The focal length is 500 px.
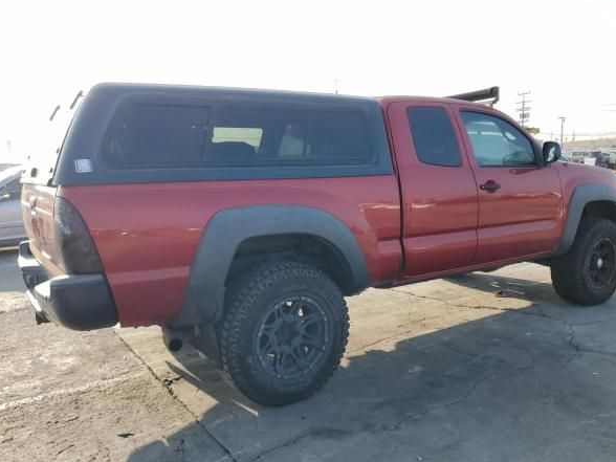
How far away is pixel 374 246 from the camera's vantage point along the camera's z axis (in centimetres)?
352

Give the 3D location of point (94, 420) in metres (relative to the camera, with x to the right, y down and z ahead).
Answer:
(-1.31, 1.16, 3.09)

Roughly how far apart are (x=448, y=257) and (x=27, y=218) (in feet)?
10.1

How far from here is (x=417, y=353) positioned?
404 cm

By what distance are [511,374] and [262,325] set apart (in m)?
1.87

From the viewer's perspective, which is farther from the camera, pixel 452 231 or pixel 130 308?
pixel 452 231

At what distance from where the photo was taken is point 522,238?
14.5 feet

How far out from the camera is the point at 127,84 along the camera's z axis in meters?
2.77

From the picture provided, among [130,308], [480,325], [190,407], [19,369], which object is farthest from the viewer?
[480,325]

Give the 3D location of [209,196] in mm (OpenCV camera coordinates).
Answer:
(-559, -195, 2852)

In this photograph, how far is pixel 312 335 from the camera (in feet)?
10.9

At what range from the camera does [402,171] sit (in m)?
3.66

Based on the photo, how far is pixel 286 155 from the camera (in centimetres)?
324

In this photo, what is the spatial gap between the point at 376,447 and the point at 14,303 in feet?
16.2

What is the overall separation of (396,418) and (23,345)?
336 cm

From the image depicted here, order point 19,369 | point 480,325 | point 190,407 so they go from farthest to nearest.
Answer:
point 480,325 > point 19,369 > point 190,407

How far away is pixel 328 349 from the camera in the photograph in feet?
10.9

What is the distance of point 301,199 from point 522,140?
257 cm

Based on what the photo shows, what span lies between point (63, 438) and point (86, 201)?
1.41m

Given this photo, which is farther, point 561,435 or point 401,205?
point 401,205

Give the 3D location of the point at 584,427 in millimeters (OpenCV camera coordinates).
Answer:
(1582, 1128, 2840)

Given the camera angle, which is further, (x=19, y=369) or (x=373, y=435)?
(x=19, y=369)

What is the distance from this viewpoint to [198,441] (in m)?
2.82
